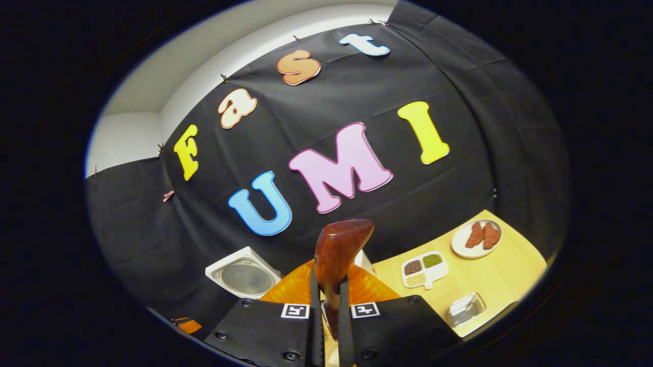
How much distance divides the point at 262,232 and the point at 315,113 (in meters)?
0.687

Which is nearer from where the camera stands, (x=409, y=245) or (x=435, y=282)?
(x=435, y=282)

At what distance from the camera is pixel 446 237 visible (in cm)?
50.8

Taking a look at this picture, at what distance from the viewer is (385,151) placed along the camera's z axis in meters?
0.622

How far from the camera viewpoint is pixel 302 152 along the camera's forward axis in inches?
26.59

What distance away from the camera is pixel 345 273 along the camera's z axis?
9.7 cm

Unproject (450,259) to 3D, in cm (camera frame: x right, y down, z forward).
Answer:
(42.5, 28.6, 39.5)

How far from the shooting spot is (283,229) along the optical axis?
0.765m

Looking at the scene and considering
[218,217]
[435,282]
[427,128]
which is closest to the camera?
[435,282]

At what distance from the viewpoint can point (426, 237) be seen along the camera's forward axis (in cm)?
66.8

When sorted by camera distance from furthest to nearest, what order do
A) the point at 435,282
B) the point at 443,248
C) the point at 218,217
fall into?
the point at 218,217 → the point at 443,248 → the point at 435,282

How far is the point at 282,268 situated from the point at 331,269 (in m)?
0.873

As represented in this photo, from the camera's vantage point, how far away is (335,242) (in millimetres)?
88

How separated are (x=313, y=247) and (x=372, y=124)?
697 millimetres

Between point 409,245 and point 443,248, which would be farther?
point 409,245

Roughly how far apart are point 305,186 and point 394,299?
0.670 m

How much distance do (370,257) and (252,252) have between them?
0.546 m

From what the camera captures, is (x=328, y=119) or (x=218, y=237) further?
(x=218, y=237)

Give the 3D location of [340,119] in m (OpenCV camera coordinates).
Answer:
(0.054, -0.311, 0.623)

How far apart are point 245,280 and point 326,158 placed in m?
0.625

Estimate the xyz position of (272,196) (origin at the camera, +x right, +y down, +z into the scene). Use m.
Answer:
(-0.258, 0.053, 0.740)

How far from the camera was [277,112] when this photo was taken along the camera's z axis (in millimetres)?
647

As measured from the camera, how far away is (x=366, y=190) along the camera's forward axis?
26.13 inches
